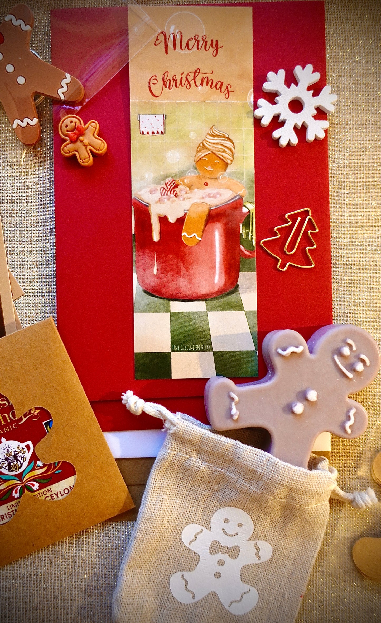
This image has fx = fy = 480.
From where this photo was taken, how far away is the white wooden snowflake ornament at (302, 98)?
~0.200 m
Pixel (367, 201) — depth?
~0.207 m
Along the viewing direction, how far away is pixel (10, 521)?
~0.190 m
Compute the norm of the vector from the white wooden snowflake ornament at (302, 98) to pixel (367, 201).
~0.052 m
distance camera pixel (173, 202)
~0.200 m
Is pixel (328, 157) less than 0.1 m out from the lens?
No
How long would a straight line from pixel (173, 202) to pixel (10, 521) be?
~0.145 m
